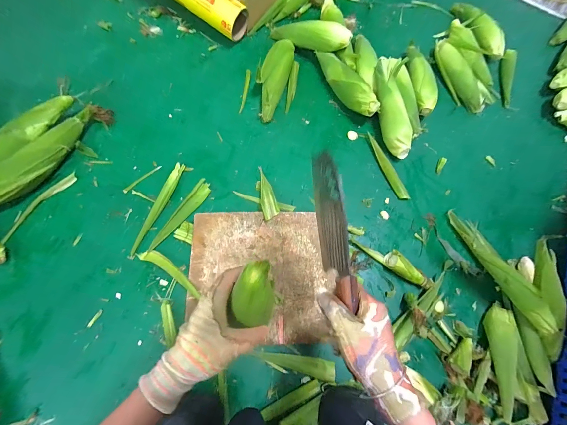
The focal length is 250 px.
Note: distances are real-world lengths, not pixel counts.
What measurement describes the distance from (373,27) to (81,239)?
102.0cm

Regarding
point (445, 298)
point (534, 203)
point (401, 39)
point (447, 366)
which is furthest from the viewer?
point (401, 39)

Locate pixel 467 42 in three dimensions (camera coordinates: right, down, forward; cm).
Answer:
(55.3, -51.2, 77.0)

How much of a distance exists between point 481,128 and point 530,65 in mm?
325

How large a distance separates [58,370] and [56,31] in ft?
2.96

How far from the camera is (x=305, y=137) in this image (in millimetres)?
653

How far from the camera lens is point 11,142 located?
0.52 meters

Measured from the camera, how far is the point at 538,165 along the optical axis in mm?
701

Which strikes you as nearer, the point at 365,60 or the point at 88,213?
the point at 88,213

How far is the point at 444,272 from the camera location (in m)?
0.54

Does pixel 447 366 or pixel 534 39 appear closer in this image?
pixel 447 366

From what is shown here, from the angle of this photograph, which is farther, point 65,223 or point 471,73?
point 471,73

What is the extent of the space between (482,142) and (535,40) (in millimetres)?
503

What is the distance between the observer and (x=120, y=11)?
748 millimetres

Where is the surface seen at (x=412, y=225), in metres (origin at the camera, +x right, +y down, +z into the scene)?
(0.299, 0.031, 0.589)

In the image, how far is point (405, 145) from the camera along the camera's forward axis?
614 millimetres

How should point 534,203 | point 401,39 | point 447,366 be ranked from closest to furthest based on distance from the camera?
point 447,366 → point 534,203 → point 401,39

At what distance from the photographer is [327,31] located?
68.5cm

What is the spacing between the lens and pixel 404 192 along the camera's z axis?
60.4 cm

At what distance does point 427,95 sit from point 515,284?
48.4cm

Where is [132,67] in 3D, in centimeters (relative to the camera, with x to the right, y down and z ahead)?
(-41.1, -39.6, 69.2)

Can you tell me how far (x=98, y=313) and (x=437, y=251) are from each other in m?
0.72

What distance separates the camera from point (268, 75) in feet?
2.11
